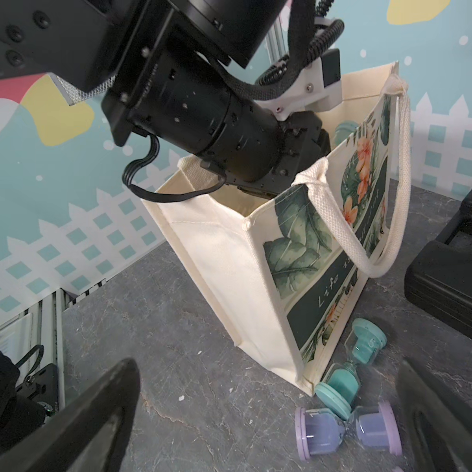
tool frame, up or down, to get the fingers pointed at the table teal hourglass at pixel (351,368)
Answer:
down
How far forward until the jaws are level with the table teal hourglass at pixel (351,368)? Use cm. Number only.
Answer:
15.9
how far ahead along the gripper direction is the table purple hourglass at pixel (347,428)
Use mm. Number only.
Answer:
108
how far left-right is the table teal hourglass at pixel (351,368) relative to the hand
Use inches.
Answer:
right: 4.0
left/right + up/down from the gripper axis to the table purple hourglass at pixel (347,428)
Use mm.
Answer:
right: 85, then down: 228
